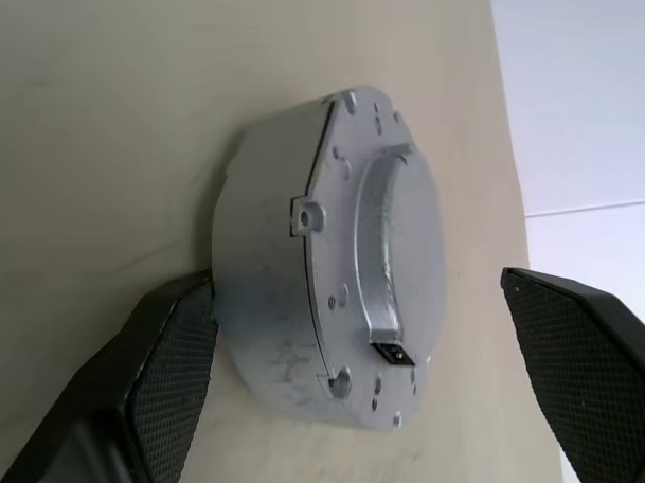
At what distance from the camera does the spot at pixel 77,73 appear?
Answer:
I'd say 3.2 in.
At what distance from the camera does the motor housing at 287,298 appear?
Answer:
I'd say 3.3 in.
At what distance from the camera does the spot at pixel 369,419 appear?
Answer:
I'd say 3.8 in.
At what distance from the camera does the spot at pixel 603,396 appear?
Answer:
I'd say 2.6 in.
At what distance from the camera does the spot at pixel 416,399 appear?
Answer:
I'd say 4.8 in.
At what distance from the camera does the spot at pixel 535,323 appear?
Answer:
I'd say 3.4 in.
